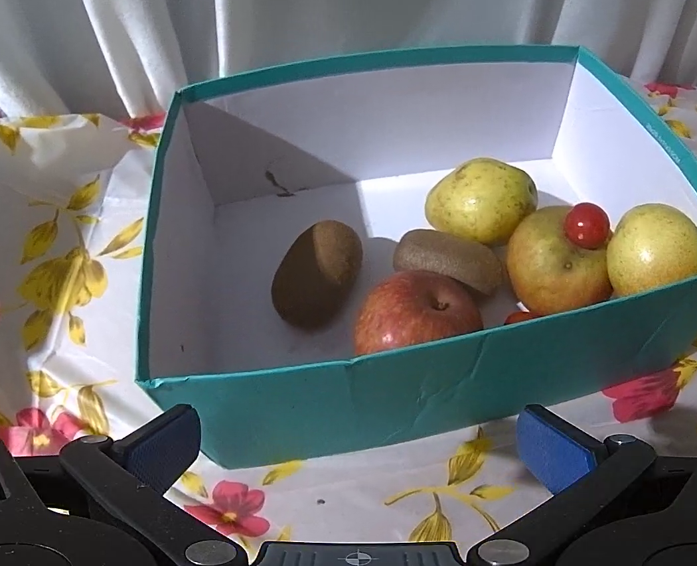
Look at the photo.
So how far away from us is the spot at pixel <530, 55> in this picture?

30.3 centimeters from the camera.

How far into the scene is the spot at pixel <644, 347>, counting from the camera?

Estimated at 22.2 centimeters.

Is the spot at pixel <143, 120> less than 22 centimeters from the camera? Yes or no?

no

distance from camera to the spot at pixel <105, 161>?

Approximately 38.6 centimeters.

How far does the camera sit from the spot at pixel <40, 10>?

I'd estimate 34.8 centimeters.

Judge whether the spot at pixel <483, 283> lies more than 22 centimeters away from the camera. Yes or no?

yes

